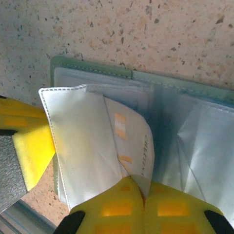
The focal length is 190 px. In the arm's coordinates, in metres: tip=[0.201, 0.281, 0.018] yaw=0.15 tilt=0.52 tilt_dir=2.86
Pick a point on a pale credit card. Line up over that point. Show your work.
Pale credit card: pixel (130, 139)
Going straight down, the gripper lands at: (155, 177)
Gap right in the image ≈ -0.006 m
Gap up in the image ≈ 0.026 m
Image right, in the arm's axes = (cos(yaw), sin(yaw)) = (cos(0.15), sin(0.15)) = (0.989, 0.149)
Image up, in the arm's axes = (-sin(yaw), cos(yaw)) = (-0.149, 0.989)
Move = gap right · image right + gap up · image up = -0.006 · (0.989, 0.149) + 0.026 · (-0.149, 0.989) = (-0.010, 0.025) m
Target = tip + move = (0.201, 0.281) + (-0.010, 0.025) = (0.191, 0.306) m
Length of the move = √((-0.010)² + 0.025²) = 0.027 m
Lined up before the move (within 0.02 m)? 0.027 ≥ 0.02, so no
